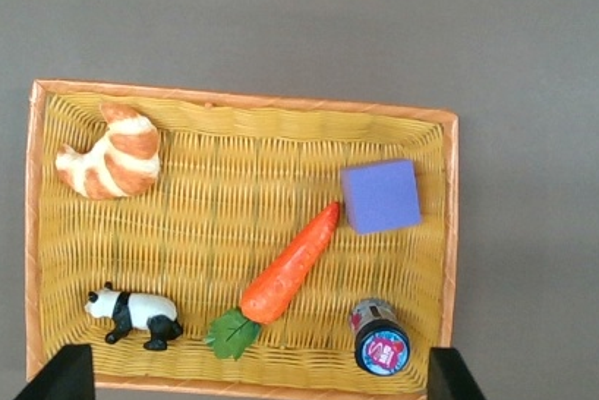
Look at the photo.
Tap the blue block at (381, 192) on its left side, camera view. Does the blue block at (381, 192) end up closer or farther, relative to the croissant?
farther
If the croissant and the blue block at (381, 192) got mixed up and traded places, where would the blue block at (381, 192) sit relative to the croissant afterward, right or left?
left
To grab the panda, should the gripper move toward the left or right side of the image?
left
